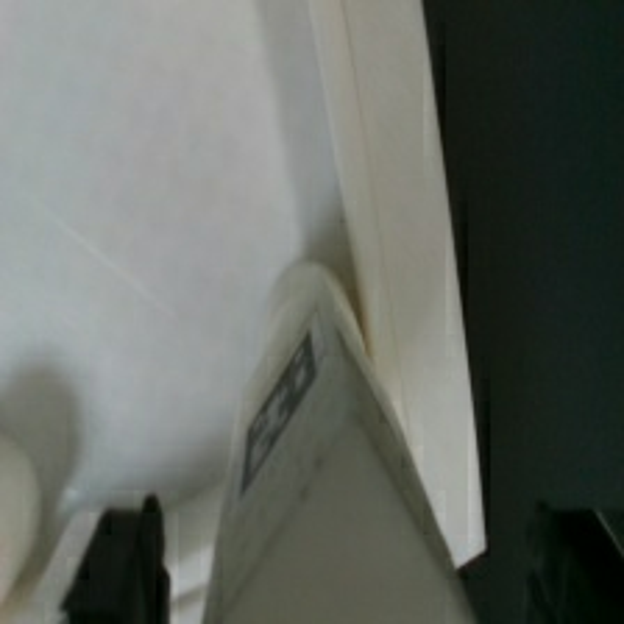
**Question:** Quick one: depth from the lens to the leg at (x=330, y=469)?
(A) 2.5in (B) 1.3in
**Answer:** A

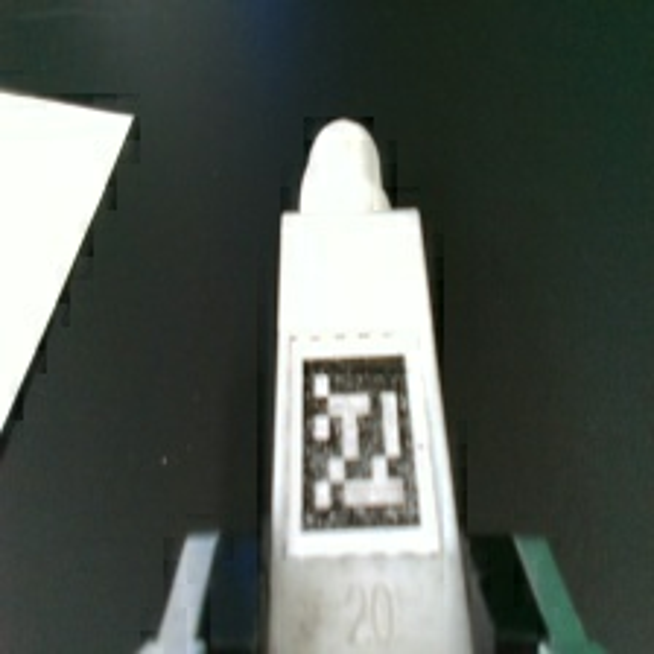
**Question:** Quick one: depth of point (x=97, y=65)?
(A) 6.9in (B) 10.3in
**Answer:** A

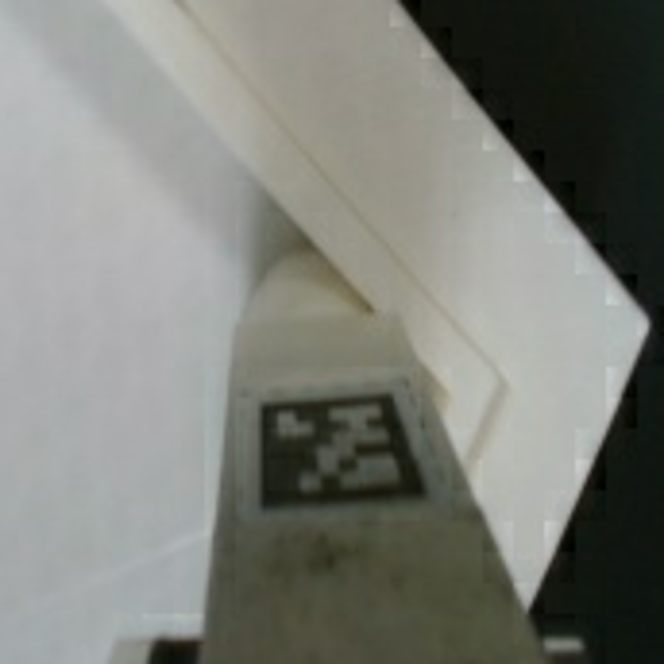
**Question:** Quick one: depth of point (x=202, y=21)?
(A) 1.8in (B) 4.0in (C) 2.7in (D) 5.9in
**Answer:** B

